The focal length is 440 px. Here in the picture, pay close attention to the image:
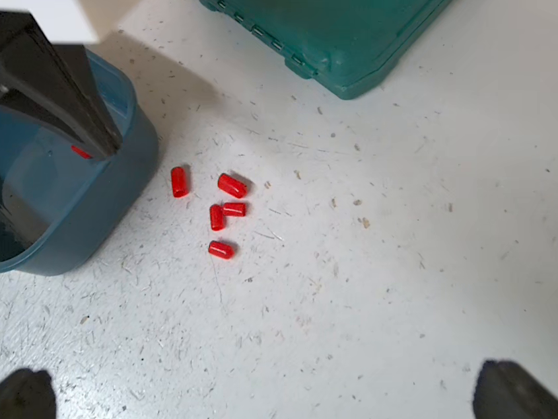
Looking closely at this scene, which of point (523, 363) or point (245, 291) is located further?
point (245, 291)

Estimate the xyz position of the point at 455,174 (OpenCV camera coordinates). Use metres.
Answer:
(0.119, -0.024, 0.309)

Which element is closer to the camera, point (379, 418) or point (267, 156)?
point (379, 418)

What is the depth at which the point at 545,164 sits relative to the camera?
29.8cm

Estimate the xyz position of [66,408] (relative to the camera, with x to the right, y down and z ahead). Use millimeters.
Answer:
(-148, 127, 320)

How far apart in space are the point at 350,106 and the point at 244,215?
11.4cm

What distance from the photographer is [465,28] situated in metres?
0.342

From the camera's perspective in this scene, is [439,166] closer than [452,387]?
No

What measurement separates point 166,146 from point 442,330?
0.797 feet

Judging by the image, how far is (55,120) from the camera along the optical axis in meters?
0.230

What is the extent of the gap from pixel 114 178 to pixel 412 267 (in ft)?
0.699

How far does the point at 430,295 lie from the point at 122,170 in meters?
0.224

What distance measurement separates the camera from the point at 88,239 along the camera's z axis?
0.332 meters

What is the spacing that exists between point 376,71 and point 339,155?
0.209 feet

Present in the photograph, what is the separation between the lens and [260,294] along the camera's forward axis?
1.032ft

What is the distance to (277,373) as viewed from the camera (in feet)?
0.974

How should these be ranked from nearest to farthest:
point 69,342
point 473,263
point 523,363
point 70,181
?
point 523,363 → point 473,263 → point 69,342 → point 70,181

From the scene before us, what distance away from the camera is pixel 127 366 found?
1.049 feet

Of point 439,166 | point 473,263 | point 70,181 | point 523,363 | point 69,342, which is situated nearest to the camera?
point 523,363

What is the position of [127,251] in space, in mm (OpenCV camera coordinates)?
(-119, 29, 348)

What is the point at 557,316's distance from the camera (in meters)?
0.272

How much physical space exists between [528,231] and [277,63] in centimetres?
22.0

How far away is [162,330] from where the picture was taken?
1.057 ft
